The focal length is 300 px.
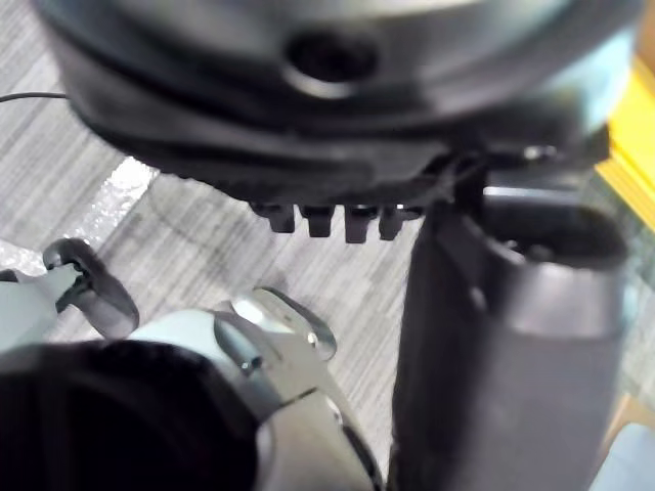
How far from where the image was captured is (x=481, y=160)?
0.051 m

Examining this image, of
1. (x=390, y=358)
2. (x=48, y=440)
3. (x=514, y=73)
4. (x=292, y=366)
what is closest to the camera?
(x=514, y=73)

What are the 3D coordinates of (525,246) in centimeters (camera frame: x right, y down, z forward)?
(2.7, -0.2, 4.5)

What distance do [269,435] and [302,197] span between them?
68 millimetres

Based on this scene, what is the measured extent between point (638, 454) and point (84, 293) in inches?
41.28

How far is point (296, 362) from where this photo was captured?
11.4 cm

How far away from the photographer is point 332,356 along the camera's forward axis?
654 mm

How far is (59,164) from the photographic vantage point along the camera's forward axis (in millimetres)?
514

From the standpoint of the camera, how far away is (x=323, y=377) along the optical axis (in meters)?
0.125

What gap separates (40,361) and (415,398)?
0.091 meters

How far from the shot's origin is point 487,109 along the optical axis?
44 mm

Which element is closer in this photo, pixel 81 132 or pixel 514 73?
pixel 514 73

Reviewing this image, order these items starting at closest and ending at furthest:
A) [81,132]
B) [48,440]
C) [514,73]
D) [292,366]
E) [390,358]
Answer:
1. [514,73]
2. [48,440]
3. [292,366]
4. [81,132]
5. [390,358]

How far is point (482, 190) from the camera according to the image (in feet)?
0.169

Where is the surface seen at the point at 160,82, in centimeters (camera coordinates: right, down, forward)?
(-2.5, -2.5, 4.3)

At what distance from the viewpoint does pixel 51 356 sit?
77 mm

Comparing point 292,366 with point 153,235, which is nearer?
point 292,366

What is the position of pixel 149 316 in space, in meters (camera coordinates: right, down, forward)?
(-0.358, 0.101, 0.570)

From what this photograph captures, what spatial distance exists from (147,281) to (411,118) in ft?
2.089

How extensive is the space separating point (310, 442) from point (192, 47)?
0.336 ft

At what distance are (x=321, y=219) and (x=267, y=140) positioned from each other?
2.94 inches

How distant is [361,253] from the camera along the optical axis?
656mm
